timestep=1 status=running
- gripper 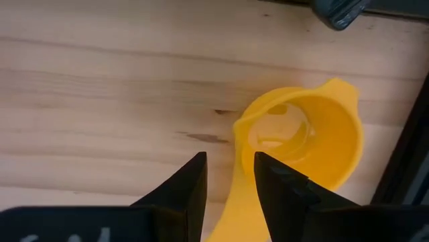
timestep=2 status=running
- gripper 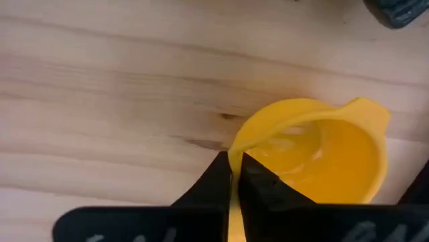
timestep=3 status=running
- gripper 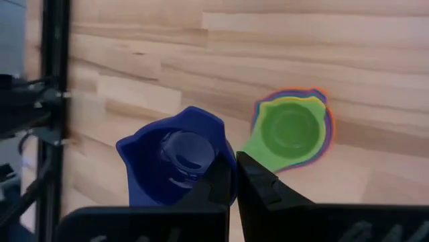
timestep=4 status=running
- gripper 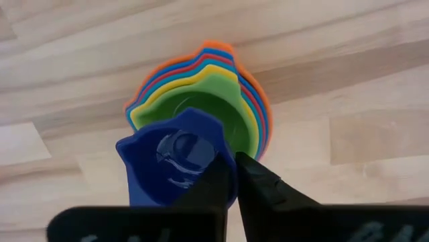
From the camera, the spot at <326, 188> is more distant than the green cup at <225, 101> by 90mm.
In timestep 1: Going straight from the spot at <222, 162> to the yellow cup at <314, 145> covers 63mm.
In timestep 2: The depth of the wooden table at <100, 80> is 111mm.
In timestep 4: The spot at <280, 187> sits 69mm from the camera.
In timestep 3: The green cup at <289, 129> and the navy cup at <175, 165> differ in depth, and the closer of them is the navy cup.
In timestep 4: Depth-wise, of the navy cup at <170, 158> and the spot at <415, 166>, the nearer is the navy cup at <170, 158>.
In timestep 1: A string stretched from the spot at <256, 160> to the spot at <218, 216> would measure 89mm.
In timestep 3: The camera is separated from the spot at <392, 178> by 236mm.
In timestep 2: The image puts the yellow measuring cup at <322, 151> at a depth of 124mm.
